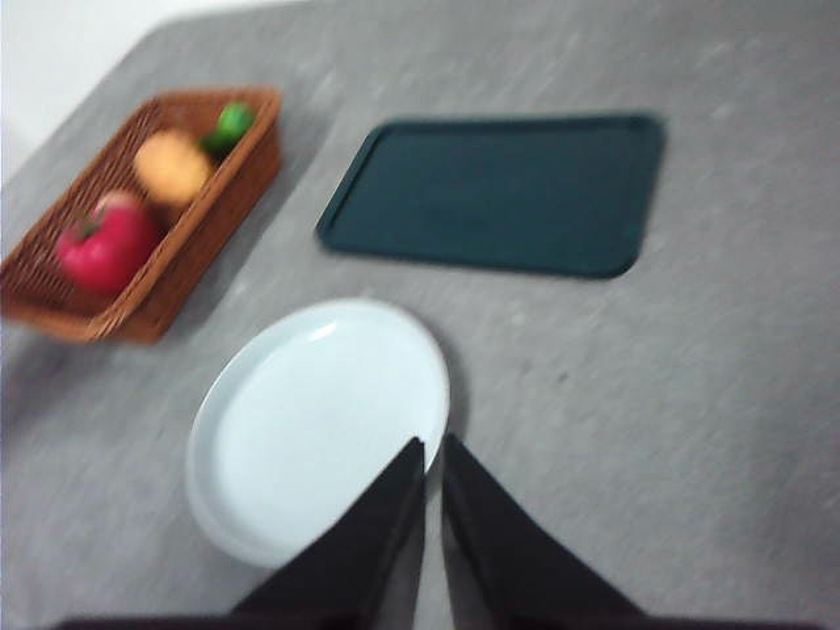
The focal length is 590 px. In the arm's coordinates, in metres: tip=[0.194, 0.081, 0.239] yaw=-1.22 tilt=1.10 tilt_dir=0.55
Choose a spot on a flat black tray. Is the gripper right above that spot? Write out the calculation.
Flat black tray: pixel (499, 194)
Where the gripper would land: below the image
Gap right in the image ≈ -0.016 m
Gap up in the image ≈ 0.314 m
Image right, in the arm's axes = (cos(yaw), sin(yaw)) = (cos(-1.22), sin(-1.22)) = (0.344, -0.939)
Image up, in the arm's axes = (-sin(yaw), cos(yaw)) = (0.939, 0.344)
Move = gap right × image right + gap up × image up = -0.016 × (0.344, -0.939) + 0.314 × (0.939, 0.344) = (0.289, 0.123) m
New position = tip + move = (0.194, 0.081) + (0.289, 0.123) = (0.483, 0.204) m
Length of the move = √(0.289² + 0.123²) = 0.314 m
Lined up (within 0.02 m)? 0.314 ≥ 0.02, so no
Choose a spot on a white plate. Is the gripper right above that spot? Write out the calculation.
White plate: pixel (315, 421)
Where the gripper would land: below the image
Gap right in the image ≈ -0.160 m
Gap up in the image ≈ 0.143 m
Image right, in the arm's axes = (cos(yaw), sin(yaw)) = (cos(-1.22), sin(-1.22)) = (0.344, -0.939)
Image up, in the arm's axes = (-sin(yaw), cos(yaw)) = (0.939, 0.344)
Move = gap right × image right + gap up × image up = -0.160 × (0.344, -0.939) + 0.143 × (0.939, 0.344) = (0.079, 0.199) m
New position = tip + move = (0.194, 0.081) + (0.079, 0.199) = (0.273, 0.280) m
Length of the move = √(0.079² + 0.199²) = 0.214 m
Lined up (within 0.02 m)? 0.214 ≥ 0.02, so no
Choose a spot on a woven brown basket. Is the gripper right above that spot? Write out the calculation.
Woven brown basket: pixel (197, 222)
Where the gripper would land: below the image
Gap right in the image ≈ -0.256 m
Gap up in the image ≈ 0.311 m
Image right, in the arm's axes = (cos(yaw), sin(yaw)) = (cos(-1.22), sin(-1.22)) = (0.344, -0.939)
Image up, in the arm's axes = (-sin(yaw), cos(yaw)) = (0.939, 0.344)
Move = gap right × image right + gap up × image up = -0.256 × (0.344, -0.939) + 0.311 × (0.939, 0.344) = (0.204, 0.347) m
New position = tip + move = (0.194, 0.081) + (0.204, 0.347) = (0.398, 0.428) m
Length of the move = √(0.204² + 0.347²) = 0.403 m
Lined up (within 0.02 m)? 0.403 ≥ 0.02, so no
